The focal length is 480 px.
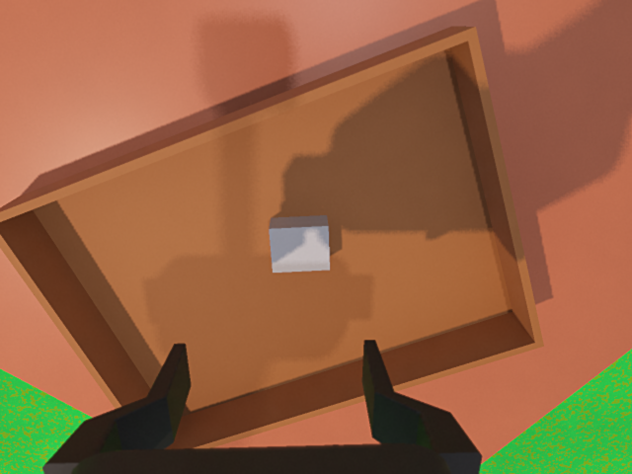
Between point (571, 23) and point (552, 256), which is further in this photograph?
point (552, 256)

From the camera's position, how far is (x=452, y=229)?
0.767 feet

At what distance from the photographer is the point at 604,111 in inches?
8.50

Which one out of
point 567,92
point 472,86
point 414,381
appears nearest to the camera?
point 472,86

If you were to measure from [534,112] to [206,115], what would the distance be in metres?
0.146

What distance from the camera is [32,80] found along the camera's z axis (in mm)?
203

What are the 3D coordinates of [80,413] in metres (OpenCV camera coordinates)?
(-0.137, 0.103, 0.280)

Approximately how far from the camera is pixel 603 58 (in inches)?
8.14

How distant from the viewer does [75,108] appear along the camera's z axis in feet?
0.684

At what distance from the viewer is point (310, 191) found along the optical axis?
0.224 m

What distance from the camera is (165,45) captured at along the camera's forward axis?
0.654 feet

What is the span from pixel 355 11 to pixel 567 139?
113mm

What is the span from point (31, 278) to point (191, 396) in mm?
109

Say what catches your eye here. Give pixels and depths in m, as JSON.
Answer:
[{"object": "block", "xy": [299, 243], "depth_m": 0.219}, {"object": "tray", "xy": [210, 256], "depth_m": 0.236}]

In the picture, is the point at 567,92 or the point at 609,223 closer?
the point at 567,92

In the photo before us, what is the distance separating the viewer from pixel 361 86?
205 mm

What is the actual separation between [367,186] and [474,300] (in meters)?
0.086

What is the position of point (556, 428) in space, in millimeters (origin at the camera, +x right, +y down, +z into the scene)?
(148, 118, 296)
